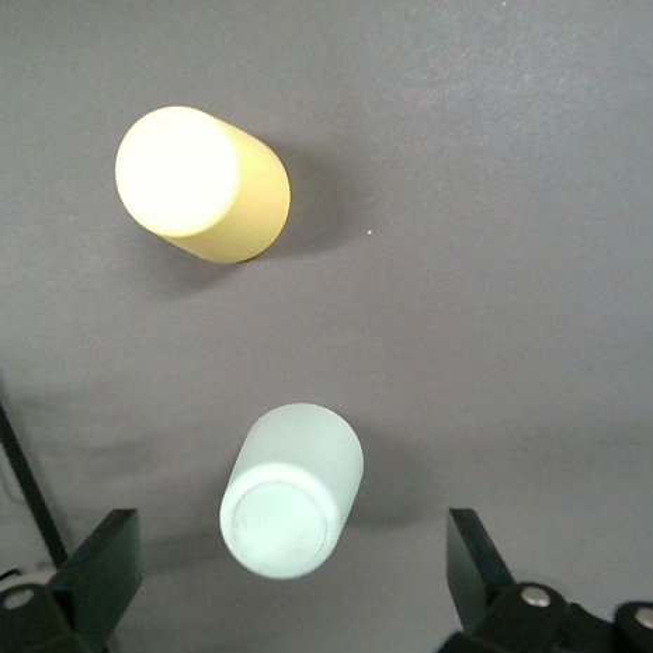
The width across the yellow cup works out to 5.8 centimeters.
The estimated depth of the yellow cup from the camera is 23.3 centimeters.
